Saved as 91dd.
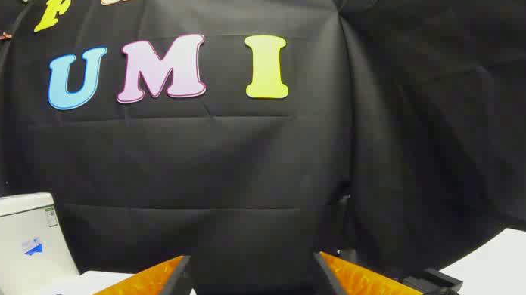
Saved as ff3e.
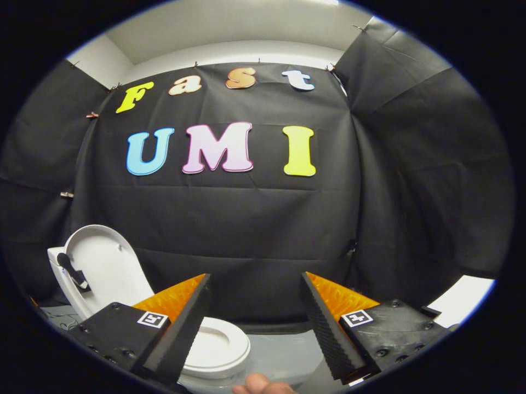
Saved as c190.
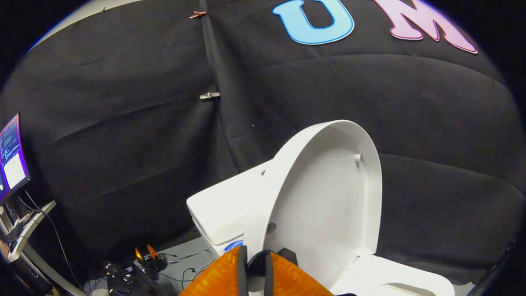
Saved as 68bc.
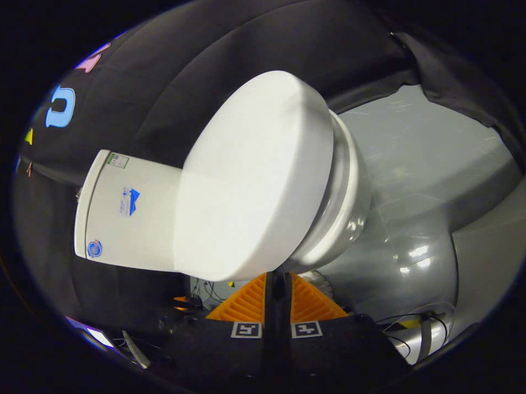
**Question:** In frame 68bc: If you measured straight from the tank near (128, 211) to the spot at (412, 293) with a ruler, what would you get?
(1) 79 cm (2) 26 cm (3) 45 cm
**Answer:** 1

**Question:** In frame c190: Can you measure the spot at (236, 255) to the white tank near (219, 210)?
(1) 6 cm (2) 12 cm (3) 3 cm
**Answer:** 2

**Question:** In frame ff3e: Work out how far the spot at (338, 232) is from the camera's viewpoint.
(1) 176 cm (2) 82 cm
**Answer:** 2

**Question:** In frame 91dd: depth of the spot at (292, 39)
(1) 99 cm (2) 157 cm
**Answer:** 1

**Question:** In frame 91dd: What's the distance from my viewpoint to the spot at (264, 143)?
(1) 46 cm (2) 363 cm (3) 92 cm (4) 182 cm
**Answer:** 3

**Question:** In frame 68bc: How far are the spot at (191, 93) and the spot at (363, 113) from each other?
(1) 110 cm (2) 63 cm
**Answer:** 2

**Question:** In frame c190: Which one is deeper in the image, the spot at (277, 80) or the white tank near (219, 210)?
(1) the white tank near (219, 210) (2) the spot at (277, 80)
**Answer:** 2

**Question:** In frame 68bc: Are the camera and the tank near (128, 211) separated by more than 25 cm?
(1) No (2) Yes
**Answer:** 2

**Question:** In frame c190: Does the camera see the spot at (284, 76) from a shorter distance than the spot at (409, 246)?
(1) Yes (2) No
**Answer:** 2

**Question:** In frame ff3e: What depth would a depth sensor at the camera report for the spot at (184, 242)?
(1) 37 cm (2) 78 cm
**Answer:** 2

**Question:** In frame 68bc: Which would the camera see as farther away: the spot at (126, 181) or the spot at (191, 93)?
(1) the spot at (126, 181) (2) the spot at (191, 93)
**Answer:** 2

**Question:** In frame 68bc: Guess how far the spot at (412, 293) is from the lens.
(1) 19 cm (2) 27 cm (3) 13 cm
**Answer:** 2

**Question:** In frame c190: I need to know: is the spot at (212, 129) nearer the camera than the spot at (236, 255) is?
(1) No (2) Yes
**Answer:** 1

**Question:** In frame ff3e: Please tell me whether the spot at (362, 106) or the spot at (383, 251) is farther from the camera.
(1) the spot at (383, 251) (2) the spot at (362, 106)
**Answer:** 2

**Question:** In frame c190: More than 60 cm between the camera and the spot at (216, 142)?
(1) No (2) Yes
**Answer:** 2

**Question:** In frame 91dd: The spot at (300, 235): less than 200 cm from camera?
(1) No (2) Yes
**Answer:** 2

